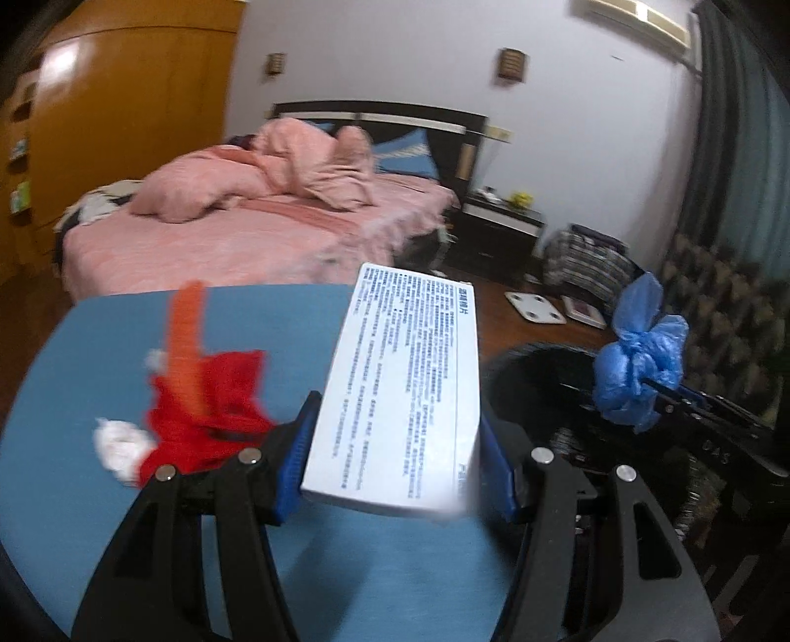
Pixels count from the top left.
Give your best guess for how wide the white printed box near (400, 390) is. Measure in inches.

roughly 2 inches

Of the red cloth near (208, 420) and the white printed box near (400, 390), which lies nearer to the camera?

the white printed box

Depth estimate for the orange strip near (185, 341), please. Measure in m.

roughly 0.21 meters

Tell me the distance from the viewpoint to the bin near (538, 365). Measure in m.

roughly 0.40 meters

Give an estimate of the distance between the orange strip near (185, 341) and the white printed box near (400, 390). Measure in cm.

roughly 20 centimeters

